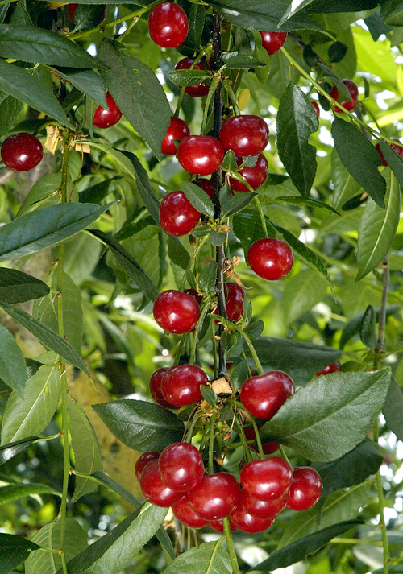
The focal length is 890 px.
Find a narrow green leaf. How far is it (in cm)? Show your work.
Location: (330, 414)
Edge pixels: (262, 438), (389, 381)
Apparent span = √((389 − 262)² + (438 − 381)²) = 139 px
Physical span ≈ 5.3 cm
Distance = focal length × physical span ÷ apparent span = 890 × 5.3 ÷ 139 = 33.9 cm
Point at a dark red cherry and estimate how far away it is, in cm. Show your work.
Location: (177, 214)
Edge pixels: (170, 192), (184, 234)
Apparent span = √((184 − 170)² + (234 − 192)²) = 44 px
Physical span ≈ 1.9 cm
Distance = focal length × physical span ÷ apparent span = 890 × 1.9 ÷ 44 = 38.4 cm
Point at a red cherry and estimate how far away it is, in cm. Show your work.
Location: (266, 394)
Edge pixels: (244, 406), (291, 378)
Apparent span = √((291 − 244)² + (406 − 378)²) = 55 px
Physical span ≈ 2.1 cm
Distance = focal length × physical span ÷ apparent span = 890 × 2.1 ÷ 55 = 34.0 cm
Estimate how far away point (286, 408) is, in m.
0.33
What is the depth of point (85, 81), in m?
0.35
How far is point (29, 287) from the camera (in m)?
0.36
